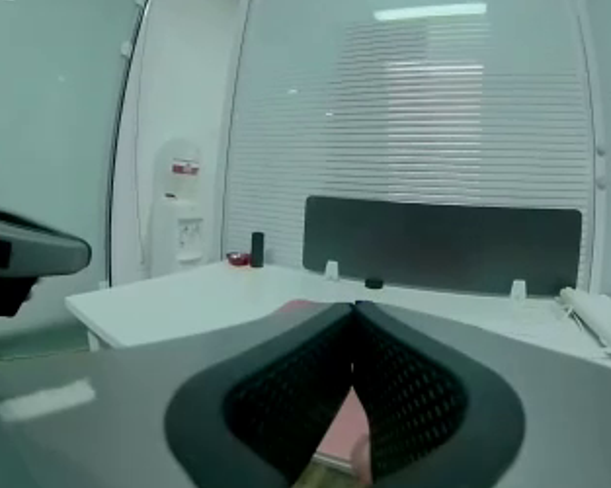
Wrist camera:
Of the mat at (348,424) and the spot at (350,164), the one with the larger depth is the spot at (350,164).
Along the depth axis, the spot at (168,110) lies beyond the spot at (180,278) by 1.136 m.
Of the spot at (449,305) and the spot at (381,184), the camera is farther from the spot at (381,184).
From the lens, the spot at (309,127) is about 0.921 m away.
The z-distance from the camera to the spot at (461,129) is 0.702 m.
